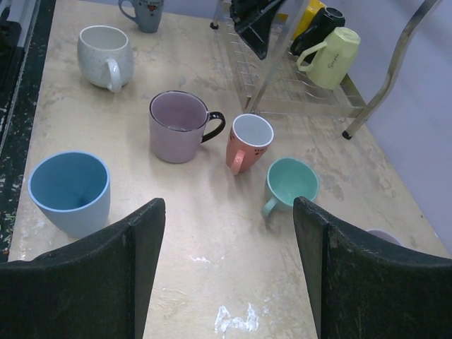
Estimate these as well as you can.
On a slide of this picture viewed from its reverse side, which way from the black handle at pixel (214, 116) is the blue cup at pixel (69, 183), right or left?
Right.

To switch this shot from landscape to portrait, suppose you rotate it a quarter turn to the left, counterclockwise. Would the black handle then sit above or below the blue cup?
Above.

